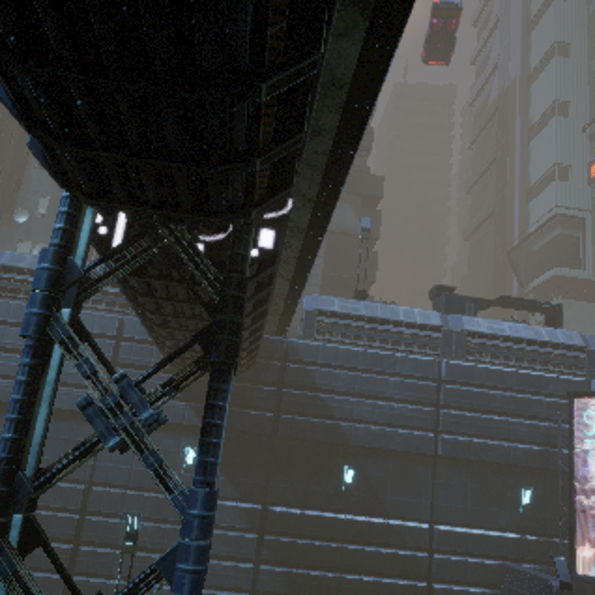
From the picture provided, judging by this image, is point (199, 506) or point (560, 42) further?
point (560, 42)

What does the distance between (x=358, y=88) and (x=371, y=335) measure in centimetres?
1581

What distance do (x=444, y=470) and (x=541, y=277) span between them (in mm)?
31183

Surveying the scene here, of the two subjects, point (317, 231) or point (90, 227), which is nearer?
point (90, 227)

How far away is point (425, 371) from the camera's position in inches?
888

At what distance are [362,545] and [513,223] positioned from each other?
41.9 m

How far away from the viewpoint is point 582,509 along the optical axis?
21.9 meters

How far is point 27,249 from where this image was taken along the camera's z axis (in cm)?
3531

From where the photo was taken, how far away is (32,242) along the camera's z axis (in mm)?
35376

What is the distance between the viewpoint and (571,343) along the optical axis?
79.0ft

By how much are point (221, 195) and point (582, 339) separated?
21503 mm

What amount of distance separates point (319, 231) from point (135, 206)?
5774 millimetres

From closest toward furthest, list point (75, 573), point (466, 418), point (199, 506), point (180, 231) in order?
1. point (199, 506)
2. point (180, 231)
3. point (75, 573)
4. point (466, 418)

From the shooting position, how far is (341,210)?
39.6 meters

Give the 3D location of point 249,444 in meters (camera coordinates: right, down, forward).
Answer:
(-1.68, 5.27, 21.38)

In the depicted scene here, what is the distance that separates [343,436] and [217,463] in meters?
13.9

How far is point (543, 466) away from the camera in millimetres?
22000

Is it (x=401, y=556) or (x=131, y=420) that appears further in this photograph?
(x=401, y=556)

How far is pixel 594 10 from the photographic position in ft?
171

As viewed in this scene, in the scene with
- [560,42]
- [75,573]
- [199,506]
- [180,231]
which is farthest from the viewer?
[560,42]

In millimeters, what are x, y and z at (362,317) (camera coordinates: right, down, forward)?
(2553, 789, 23366)

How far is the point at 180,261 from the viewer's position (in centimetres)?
1024

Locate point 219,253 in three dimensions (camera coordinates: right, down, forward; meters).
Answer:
(-1.41, -0.80, 11.03)
